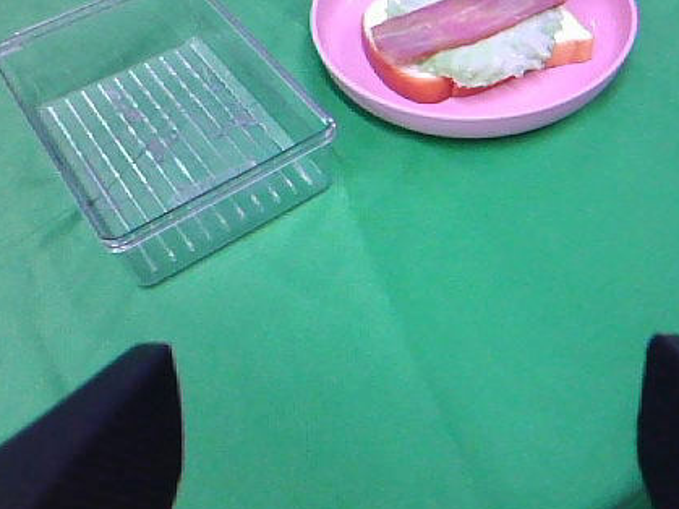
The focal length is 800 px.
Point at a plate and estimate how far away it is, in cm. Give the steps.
Location: (527, 102)
Edge pixels: (311, 26), (636, 26)
Size in pixels = 636 - 311 = 325 px
Physical size ≈ 20.7 cm
Distance from the camera = focal length · physical size / size in pixels = 800 · 20.7 / 325 = 51.0 cm
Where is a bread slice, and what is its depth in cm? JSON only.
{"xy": [415, 83], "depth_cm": 49.7}
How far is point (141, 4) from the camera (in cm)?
52.6
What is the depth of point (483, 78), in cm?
49.6
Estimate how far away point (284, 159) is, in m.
0.423
